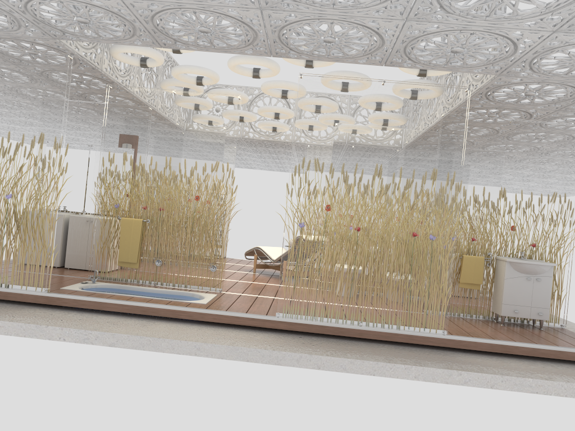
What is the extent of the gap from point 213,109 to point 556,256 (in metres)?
4.82

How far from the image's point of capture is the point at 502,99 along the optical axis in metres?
6.22

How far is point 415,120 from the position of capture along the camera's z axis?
205 inches

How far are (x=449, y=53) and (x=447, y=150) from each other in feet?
3.21

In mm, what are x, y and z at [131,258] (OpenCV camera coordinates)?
(-2040, 562, 6520)

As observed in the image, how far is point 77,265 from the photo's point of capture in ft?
24.1

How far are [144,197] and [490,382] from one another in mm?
4627

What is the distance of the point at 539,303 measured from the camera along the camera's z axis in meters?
6.06

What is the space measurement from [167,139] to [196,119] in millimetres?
472

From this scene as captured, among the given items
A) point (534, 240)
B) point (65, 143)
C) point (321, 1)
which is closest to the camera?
point (321, 1)

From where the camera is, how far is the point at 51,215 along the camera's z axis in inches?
212

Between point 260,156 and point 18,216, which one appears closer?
point 18,216

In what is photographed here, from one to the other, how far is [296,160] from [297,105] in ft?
1.93

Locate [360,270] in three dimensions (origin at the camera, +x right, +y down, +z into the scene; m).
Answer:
(0.76, 0.57, 5.23)

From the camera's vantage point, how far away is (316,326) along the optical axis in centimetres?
526

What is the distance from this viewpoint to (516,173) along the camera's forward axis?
6389mm

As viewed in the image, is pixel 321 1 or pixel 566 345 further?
pixel 566 345

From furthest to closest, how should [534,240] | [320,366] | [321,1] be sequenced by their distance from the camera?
[534,240], [320,366], [321,1]

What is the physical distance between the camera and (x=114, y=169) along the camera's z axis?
21.7 feet

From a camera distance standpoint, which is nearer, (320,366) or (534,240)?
(320,366)

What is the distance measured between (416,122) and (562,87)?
1.79m

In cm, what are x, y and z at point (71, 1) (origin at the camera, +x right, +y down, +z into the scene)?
(-192, -190, 442)

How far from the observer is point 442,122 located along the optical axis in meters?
5.20
